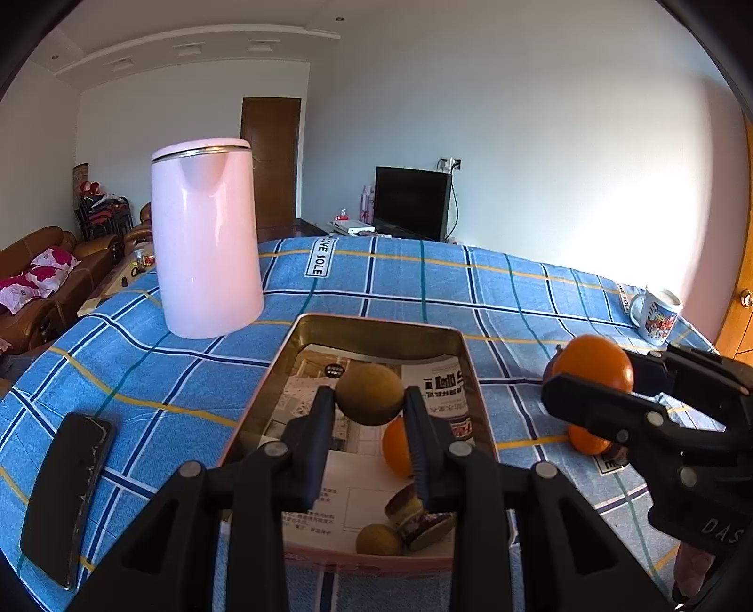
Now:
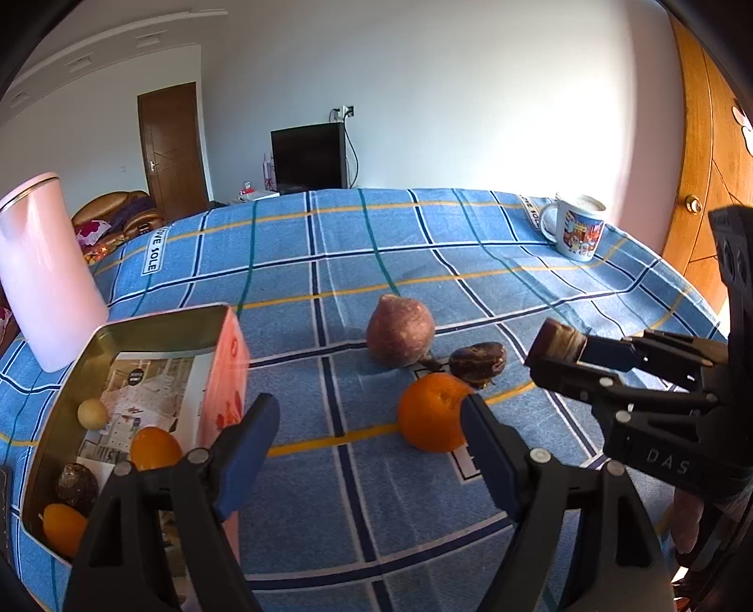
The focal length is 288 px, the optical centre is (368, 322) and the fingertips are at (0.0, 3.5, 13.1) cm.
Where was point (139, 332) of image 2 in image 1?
[337, 330]
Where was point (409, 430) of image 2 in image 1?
[575, 440]
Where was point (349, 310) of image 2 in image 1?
[517, 355]
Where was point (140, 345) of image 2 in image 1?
[335, 342]
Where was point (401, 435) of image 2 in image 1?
[570, 442]
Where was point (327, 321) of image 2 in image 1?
[505, 360]
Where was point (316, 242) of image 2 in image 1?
[476, 293]
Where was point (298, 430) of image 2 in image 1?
[507, 433]
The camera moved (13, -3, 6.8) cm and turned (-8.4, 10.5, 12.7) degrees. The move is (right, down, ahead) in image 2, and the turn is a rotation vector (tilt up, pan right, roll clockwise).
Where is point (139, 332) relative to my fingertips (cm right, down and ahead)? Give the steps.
Match in image 1: (337, 330)
Lens distortion: too large to triangulate
Depth: about 19.1 cm
Right of the camera: about -19.9 cm
Down from the camera: about 0.9 cm
Offset = (right, down, depth) - fingertips = (-19.9, 0.9, 19.1) - (0.0, 3.5, 13.1) = (-19.9, -2.6, 6.0) cm
Between the fingers? no
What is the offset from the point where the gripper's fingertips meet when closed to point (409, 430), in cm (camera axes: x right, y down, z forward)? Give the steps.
Match in image 1: (575, 440)
Lens distortion: too large to triangulate
Depth: about 14.3 cm
Right of the camera: about 2.1 cm
Down from the camera: about 5.7 cm
Offset = (right, down, depth) - fingertips = (2.1, 5.7, 14.3) - (0.0, 3.5, 13.1) = (2.1, 2.2, 1.2) cm
Between the fingers? no
